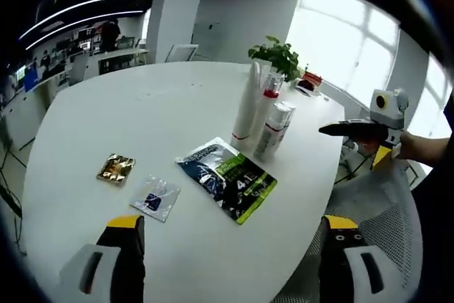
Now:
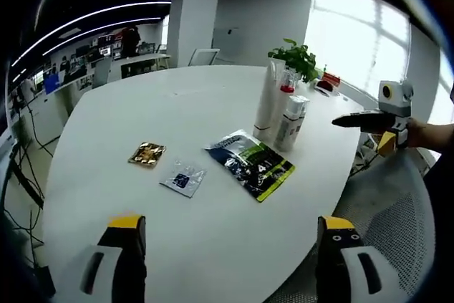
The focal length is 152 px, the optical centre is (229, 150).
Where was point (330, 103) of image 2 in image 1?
[311, 104]
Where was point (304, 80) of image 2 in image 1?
[285, 79]
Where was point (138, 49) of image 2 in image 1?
[117, 43]
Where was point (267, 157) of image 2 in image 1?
[246, 171]
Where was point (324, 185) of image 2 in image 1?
[308, 199]
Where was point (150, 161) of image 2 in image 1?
[118, 177]
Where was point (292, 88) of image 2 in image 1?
[276, 93]
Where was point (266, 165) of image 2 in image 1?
[245, 181]
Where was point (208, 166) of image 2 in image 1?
[181, 184]
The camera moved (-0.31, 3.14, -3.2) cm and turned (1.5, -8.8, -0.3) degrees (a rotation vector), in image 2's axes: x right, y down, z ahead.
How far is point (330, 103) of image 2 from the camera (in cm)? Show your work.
In image 1: (311, 104)
Lens distortion: too large to triangulate
Estimated depth ≈ 79.1 cm
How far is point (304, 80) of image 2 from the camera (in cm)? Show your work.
In image 1: (285, 79)
Lens distortion: too large to triangulate
Estimated depth ≈ 95.0 cm
